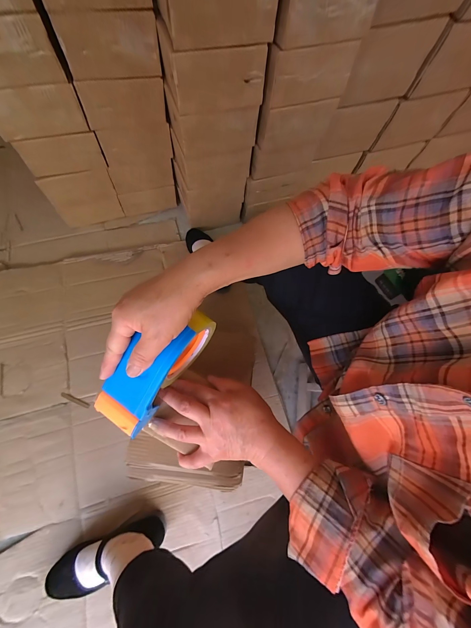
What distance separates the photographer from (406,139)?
90.3 cm

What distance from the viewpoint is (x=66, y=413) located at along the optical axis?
25.33 inches

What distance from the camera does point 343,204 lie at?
259 mm

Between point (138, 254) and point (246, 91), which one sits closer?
point (246, 91)

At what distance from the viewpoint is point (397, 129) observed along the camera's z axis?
85.0cm

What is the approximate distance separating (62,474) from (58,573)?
7.10 inches

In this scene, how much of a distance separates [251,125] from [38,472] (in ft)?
3.21

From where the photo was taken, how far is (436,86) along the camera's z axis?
2.505 ft

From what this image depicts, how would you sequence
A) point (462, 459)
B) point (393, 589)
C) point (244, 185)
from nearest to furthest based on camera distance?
point (462, 459) → point (393, 589) → point (244, 185)

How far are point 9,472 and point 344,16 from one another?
122.0cm

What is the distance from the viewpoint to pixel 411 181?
0.23 metres

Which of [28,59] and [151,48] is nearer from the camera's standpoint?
[28,59]

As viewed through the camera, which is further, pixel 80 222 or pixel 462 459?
pixel 80 222

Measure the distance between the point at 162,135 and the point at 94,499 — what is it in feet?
3.12

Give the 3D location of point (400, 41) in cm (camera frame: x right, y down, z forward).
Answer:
(40.8, -67.2, 62.1)

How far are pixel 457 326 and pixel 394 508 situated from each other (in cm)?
17.2

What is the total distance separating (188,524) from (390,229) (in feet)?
2.35

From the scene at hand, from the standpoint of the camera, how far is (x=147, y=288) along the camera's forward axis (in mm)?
239

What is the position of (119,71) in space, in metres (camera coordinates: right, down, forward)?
(-0.243, -0.510, 0.528)

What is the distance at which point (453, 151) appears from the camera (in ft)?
3.53

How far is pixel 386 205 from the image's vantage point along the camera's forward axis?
23.7 cm

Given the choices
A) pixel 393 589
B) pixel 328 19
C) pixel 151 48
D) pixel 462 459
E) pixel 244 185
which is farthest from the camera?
pixel 244 185

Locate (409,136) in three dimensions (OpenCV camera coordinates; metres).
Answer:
(0.618, -0.632, 0.896)
